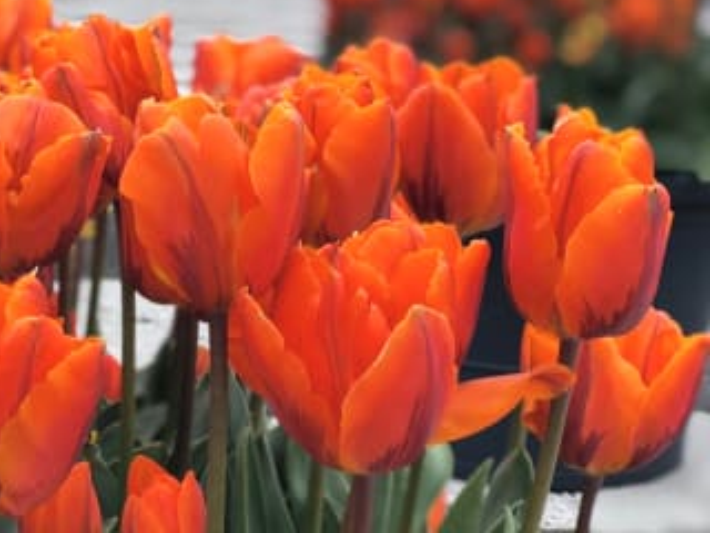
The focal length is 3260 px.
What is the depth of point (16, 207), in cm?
102.6
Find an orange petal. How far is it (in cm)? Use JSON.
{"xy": [398, 396], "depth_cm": 94.2}
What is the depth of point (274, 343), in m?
0.96
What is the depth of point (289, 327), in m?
0.97
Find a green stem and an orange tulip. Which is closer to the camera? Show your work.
Green stem: at (127, 358), depth: about 111.5 cm
Orange tulip: at (376, 345), depth: about 95.2 cm
Compare the depths: 95.2 < 111.5
Closer: orange tulip
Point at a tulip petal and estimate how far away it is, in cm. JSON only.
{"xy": [529, 236], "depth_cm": 102.0}
